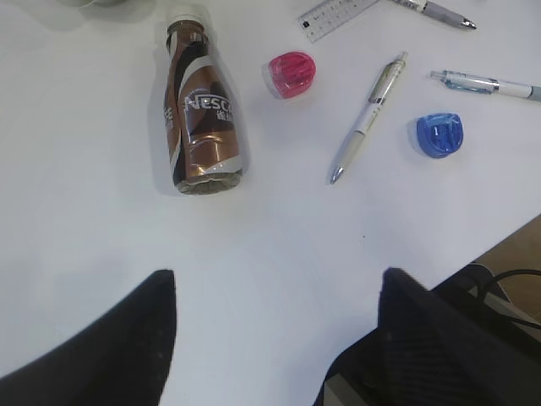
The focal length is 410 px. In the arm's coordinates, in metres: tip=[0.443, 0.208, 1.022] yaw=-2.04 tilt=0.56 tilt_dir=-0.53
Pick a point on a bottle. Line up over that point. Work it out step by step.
Bottle: pixel (201, 134)
Where the gripper would land: (263, 279)
Gap right in the image ~ -0.051 m
Gap up in the image ~ 0.112 m
Image right, in the arm's axes = (cos(yaw), sin(yaw)) = (cos(-2.04), sin(-2.04)) = (-0.452, -0.892)
Image up, in the arm's axes = (-sin(yaw), cos(yaw)) = (0.892, -0.452)
Move = gap right * image right + gap up * image up = -0.051 * (-0.452, -0.892) + 0.112 * (0.892, -0.452) = (0.123, -0.005) m
New position = tip + move = (0.443, 0.208) + (0.123, -0.005) = (0.566, 0.203) m
Distance to move = sqrt(0.123**2 + (-0.005)**2) = 0.123 m
Lined up before the move (within 0.02 m)? 0.123 >= 0.02, so no
